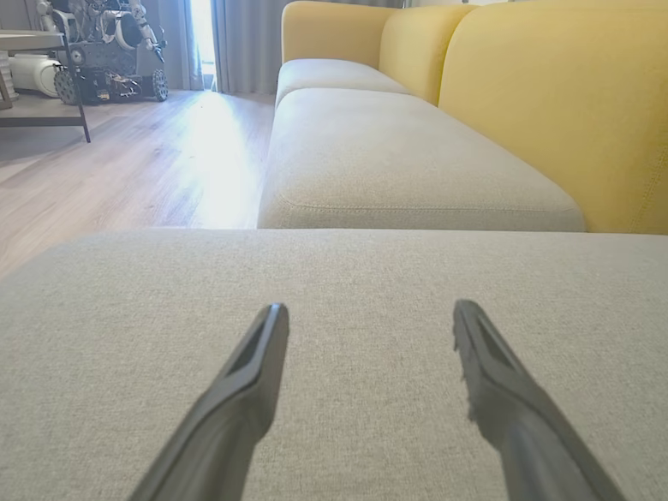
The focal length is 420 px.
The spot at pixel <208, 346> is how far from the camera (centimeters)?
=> That's 29.3 cm.
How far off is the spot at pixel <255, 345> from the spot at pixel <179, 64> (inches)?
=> 154.8 in or so.
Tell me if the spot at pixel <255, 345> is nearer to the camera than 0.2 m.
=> yes
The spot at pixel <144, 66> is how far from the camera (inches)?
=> It's 123.2 in away.
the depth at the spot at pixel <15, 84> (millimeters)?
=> 3061 mm.
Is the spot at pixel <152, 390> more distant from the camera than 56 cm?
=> no
